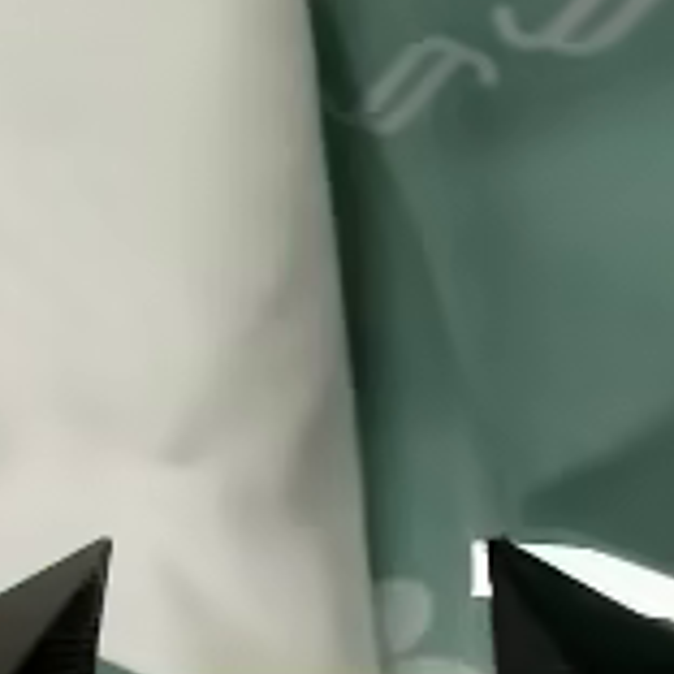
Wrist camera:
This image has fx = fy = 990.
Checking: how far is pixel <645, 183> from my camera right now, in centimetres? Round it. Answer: Roughly 13 cm.
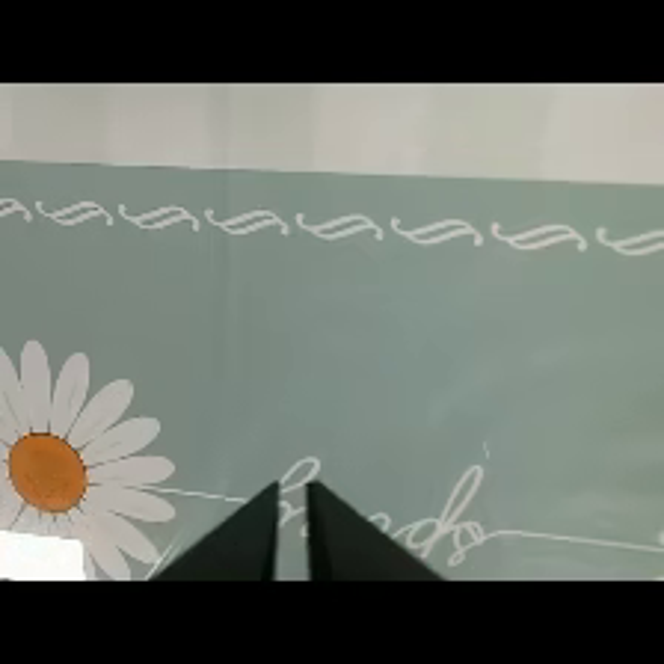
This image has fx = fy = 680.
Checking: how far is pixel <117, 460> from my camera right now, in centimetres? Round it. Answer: Roughly 30 cm.
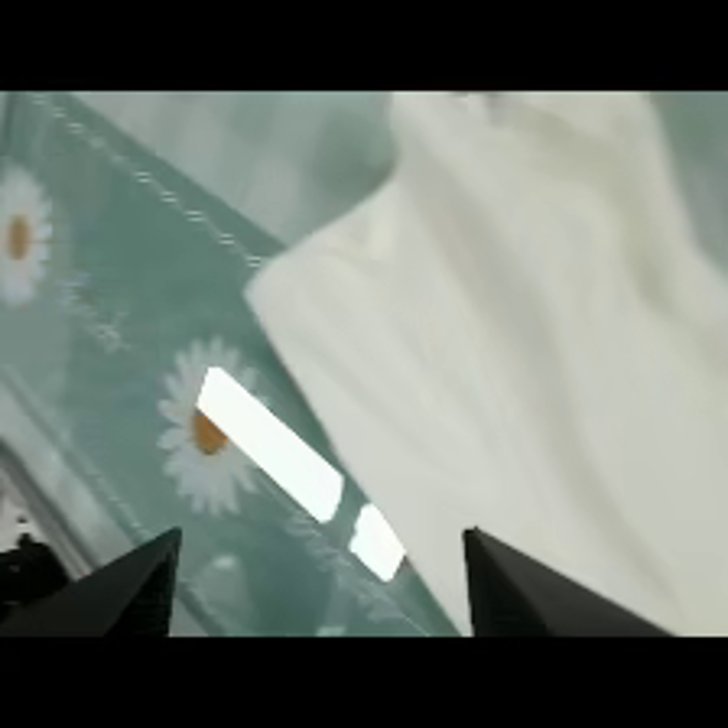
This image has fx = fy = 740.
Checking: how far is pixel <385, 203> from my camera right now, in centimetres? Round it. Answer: Roughly 38 cm.
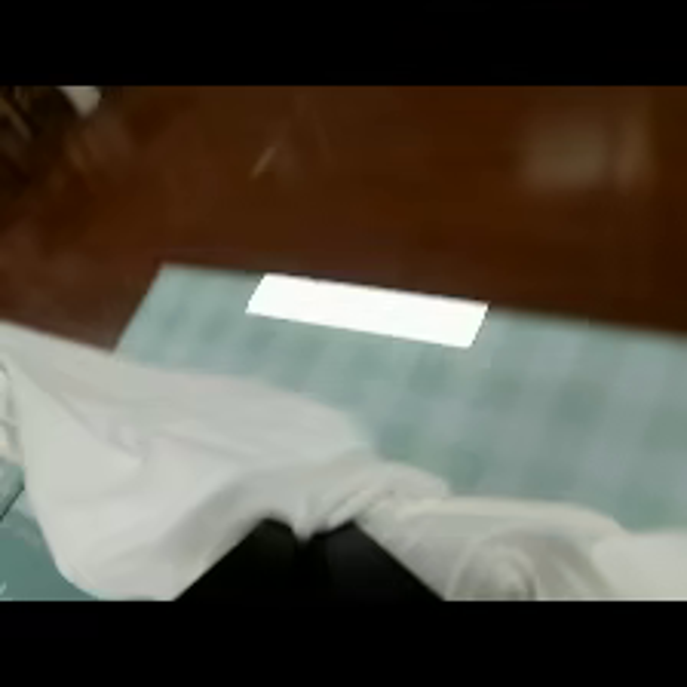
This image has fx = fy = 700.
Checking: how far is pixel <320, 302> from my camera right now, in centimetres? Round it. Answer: Roughly 81 cm.
